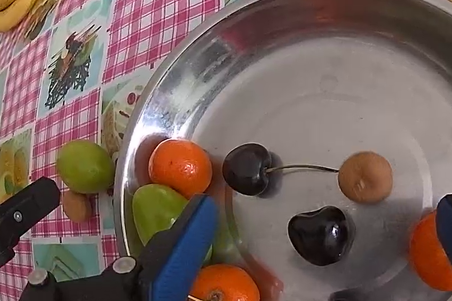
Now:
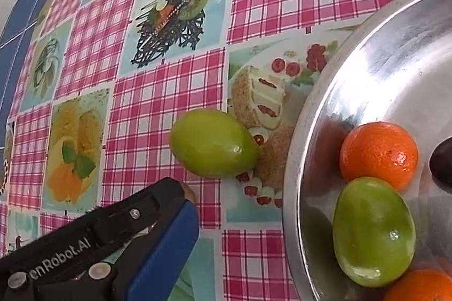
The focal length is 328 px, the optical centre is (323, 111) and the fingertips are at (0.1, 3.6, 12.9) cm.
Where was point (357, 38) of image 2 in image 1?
[162, 70]
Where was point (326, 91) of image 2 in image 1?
[139, 119]
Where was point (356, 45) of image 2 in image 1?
[160, 76]
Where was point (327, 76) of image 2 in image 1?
[140, 106]
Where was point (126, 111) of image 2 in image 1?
[42, 146]
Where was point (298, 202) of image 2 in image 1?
[122, 209]
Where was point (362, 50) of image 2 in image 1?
[167, 80]
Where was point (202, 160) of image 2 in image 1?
[73, 181]
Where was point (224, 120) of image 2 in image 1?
[89, 148]
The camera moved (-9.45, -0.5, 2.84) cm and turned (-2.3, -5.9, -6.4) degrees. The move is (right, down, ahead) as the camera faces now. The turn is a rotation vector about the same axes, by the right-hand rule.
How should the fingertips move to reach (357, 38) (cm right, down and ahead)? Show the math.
Match in image 1: (162, 70)
Lens distortion: too large to triangulate
Estimated depth ~ 16.3 cm
Right of the camera = (x - centre x) * depth / focal length = (357 - 323) * 16.3 / 328 = 1.7 cm
Down from the camera = (y - centre y) * depth / focal length = (38 - 111) * 16.3 / 328 = -3.6 cm
Offset = (right, down, depth) - fingertips = (1.7, -3.6, 16.3) - (0.1, 3.6, 12.9) = (1.6, -7.2, 3.4) cm
Between the fingers? no
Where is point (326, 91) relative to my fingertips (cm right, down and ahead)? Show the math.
Match in image 1: (139, 119)
Lens distortion: too large to triangulate
Estimated depth ~ 15.9 cm
Right of the camera = (x - centre x) * depth / focal length = (326 - 323) * 15.9 / 328 = 0.1 cm
Down from the camera = (y - centre y) * depth / focal length = (91 - 111) * 15.9 / 328 = -1.0 cm
Offset = (right, down, depth) - fingertips = (0.1, -1.0, 15.9) - (0.1, 3.6, 12.9) = (0.0, -4.6, 3.0) cm
Between the fingers? no
